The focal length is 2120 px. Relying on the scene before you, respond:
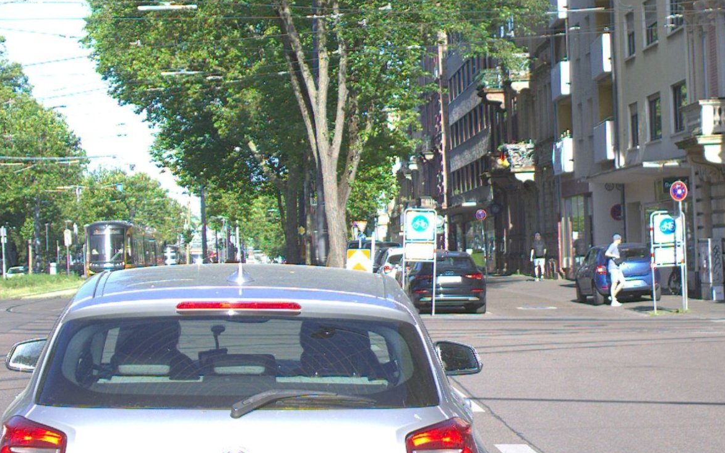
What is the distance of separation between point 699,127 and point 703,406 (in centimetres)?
3910

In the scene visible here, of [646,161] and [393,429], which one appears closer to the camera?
[393,429]

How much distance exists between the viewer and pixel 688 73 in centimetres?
5875

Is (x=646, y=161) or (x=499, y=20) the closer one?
(x=499, y=20)

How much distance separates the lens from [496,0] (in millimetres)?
57083

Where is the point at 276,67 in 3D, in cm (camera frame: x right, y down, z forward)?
(-304, -561, 7552)

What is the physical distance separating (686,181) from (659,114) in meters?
8.15

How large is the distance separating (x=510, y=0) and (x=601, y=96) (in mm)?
18129

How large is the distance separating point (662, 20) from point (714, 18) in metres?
8.01

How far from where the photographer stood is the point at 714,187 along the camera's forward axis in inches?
2178

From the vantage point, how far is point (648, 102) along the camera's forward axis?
66.0 metres

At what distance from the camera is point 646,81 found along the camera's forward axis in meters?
65.9

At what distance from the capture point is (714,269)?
56.0 metres

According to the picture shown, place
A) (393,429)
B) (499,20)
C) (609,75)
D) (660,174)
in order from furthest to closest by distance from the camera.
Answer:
(609,75)
(660,174)
(499,20)
(393,429)

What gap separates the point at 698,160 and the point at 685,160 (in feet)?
1.17

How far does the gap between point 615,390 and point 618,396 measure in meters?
0.64

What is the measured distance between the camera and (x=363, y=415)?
243 inches

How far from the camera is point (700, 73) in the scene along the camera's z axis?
57.2 metres

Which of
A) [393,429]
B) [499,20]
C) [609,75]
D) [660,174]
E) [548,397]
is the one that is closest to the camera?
[393,429]

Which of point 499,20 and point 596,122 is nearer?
point 499,20

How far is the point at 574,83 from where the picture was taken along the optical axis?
79.1 meters

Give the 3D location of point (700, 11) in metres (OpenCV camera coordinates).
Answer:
(8.73, -5.50, 54.92)

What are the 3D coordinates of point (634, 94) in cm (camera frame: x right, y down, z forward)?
(858, -412, 6703)
